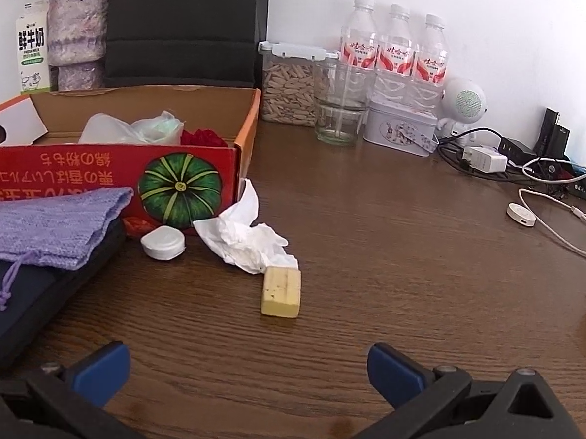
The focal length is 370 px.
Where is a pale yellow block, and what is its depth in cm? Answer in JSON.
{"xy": [283, 281], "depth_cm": 21.3}
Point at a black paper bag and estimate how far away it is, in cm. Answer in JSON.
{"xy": [187, 15], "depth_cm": 45.3}
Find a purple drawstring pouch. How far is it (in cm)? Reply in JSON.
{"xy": [56, 230], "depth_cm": 18.3}
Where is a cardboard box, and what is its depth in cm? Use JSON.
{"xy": [17, 150], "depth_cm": 22.3}
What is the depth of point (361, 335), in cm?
19.8
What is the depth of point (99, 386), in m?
0.10
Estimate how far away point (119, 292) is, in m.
0.21
